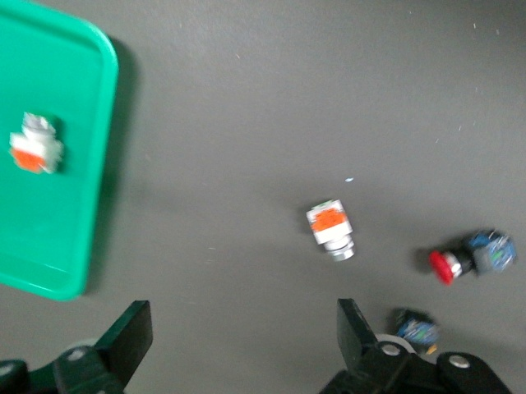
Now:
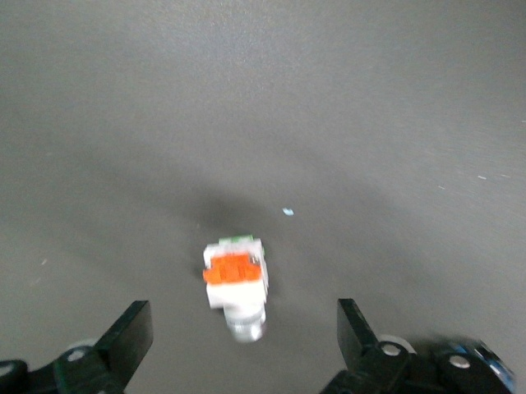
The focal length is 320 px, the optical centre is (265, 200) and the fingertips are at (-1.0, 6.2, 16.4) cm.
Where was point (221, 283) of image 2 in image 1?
[322, 228]
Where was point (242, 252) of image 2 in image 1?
[330, 208]
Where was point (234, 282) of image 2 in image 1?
[330, 226]
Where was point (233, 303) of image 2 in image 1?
[332, 238]
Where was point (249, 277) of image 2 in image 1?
[337, 221]
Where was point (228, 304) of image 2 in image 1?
[329, 239]
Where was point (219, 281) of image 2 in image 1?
[321, 228]
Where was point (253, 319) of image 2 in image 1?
[345, 245]
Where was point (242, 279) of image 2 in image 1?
[334, 223]
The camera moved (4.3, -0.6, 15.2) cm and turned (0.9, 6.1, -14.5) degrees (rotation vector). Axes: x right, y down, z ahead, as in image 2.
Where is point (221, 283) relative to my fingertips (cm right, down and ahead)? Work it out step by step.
Same point in image 1: (322, 228)
Lens distortion: small
With the camera's turn undone = (322, 228) rotated by (-0.9, -6.1, 14.5) degrees = (278, 242)
Disparity in x = 278 - 221 = 57 px
Pixels from centre = 278 - 265 = 13 px
Depth = (focal length × move right - pixels from centre × move ahead) / disparity = (320 × 4.3 - 13 × 15.2) / 57 = (1376 - 197.6) / 57 = 1178.4 / 57 = 20.7 cm
Right of the camera = (x - centre x) × depth / focal length = (221 - 265) × 20.7 / 320 = -2.8 cm
Down from the camera = (y - centre y) × depth / focal length = (283 - 200) × 20.7 / 320 = 5.4 cm
Offset = (right, down, depth) - fingertips = (-2.8, 5.4, 20.7) - (-1.0, 6.2, 16.4) = (-1.8, -0.8, 4.3) cm
Between the fingers? no
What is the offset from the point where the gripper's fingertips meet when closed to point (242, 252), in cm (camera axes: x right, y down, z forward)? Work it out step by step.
Same point in image 1: (330, 208)
Lens distortion: small
With the camera's turn undone = (330, 208) rotated by (-0.9, -6.1, 14.5) degrees = (291, 224)
Disparity in x = 291 - 242 = 49 px
Pixels from centre = 291 - 265 = 26 px
Depth = (focal length × move right - pixels from centre × move ahead) / disparity = (320 × 4.3 - 26 × 15.2) / 49 = (1376 - 395.2) / 49 = 980.8 / 49 = 20.0 cm
Right of the camera = (x - centre x) × depth / focal length = (242 - 265) × 20.0 / 320 = -1.4 cm
Down from the camera = (y - centre y) × depth / focal length = (252 - 200) × 20.0 / 320 = 3.2 cm
Offset = (right, down, depth) - fingertips = (-1.4, 3.2, 20.0) - (-1.0, 6.2, 16.4) = (-0.4, -3.0, 3.6) cm
Between the fingers? no
